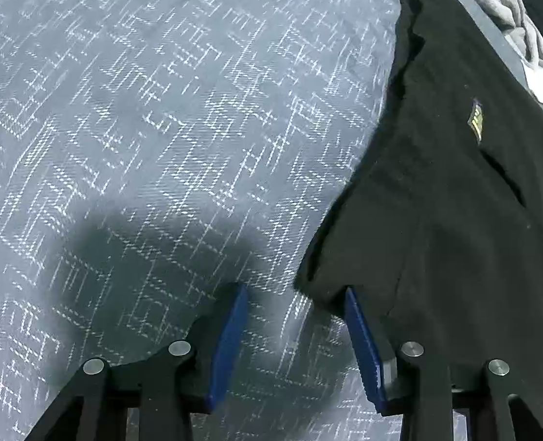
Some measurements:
Camera-to-black garment at <464, 220> range? Answer in inches. Roughly is fine.
Answer:
approximately 7 in
Quick one: depth of pixel <240, 259>? Answer in inches. Roughly is fine.
Answer:
approximately 5 in
What distance separates pixel <34, 213> from the camera? Answer in inches. Roughly is fine.
Answer:
approximately 4 in
Distance of pixel <322, 397> from the lens? Answer in inches. Roughly is fine.
Answer:
approximately 5 in
Between pixel <251, 399> and pixel <418, 124>, what's closest to the camera?
Answer:
pixel <251, 399>
Tell me the distance from the viewpoint to pixel <360, 169>. Answer in inches. Roughly is fine.
Answer:
approximately 6 in
